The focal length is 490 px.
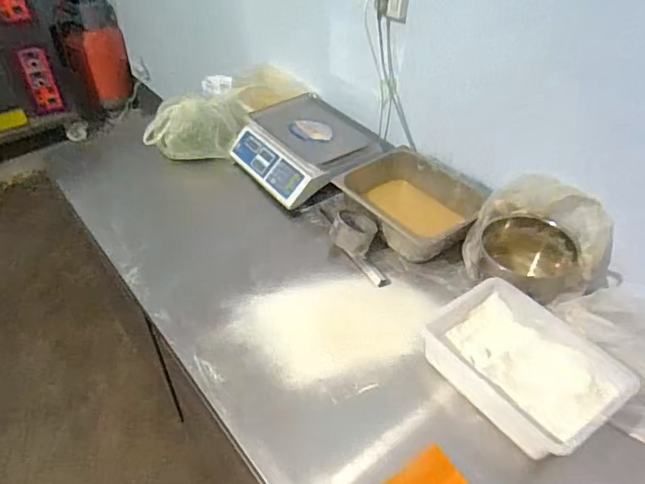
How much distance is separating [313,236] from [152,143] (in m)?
0.59

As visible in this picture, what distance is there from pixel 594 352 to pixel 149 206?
1.10 m

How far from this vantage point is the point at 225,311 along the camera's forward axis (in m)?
1.05

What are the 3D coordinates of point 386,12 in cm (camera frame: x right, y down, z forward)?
(14.9, -54.7, 124.1)

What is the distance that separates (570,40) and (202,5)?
169.0cm

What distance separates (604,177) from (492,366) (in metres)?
0.54

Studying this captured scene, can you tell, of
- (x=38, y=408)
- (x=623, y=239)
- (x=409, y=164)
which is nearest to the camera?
(x=623, y=239)

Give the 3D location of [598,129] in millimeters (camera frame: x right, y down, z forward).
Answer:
(599, -240, 1145)

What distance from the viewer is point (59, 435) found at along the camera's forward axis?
1.68 metres

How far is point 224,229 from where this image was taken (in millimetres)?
1292

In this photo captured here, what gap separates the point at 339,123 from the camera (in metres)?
1.48

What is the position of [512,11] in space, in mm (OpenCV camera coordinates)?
(411, -499, 1154)

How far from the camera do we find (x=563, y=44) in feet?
3.68

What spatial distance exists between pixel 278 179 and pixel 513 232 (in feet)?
1.98

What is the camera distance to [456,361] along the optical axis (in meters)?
0.92

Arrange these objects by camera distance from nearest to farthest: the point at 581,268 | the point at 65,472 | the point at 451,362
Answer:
1. the point at 451,362
2. the point at 581,268
3. the point at 65,472

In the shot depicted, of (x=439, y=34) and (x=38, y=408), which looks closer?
(x=439, y=34)

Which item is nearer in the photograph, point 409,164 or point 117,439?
point 409,164

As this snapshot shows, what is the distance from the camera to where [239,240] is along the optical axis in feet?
4.15

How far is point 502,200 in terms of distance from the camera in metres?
1.13

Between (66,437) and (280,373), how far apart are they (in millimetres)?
1217

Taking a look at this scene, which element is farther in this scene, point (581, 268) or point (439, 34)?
point (439, 34)

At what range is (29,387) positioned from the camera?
181.6 cm
